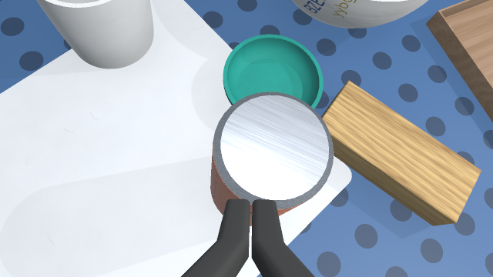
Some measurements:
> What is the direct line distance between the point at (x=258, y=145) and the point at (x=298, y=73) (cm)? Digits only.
16.8
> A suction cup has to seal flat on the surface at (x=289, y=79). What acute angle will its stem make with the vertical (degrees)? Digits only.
0
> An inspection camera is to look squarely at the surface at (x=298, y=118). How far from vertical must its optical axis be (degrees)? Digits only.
0
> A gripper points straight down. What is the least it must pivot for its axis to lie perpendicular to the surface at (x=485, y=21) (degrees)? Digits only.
0
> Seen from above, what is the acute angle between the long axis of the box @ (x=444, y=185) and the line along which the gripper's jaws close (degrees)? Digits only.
34
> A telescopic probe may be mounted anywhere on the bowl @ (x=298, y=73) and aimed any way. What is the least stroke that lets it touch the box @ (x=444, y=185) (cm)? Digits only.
0.9
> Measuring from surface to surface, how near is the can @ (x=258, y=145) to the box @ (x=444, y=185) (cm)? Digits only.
3.7
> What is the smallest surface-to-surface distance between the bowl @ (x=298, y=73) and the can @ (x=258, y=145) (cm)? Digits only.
1.6
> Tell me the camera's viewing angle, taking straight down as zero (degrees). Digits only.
19
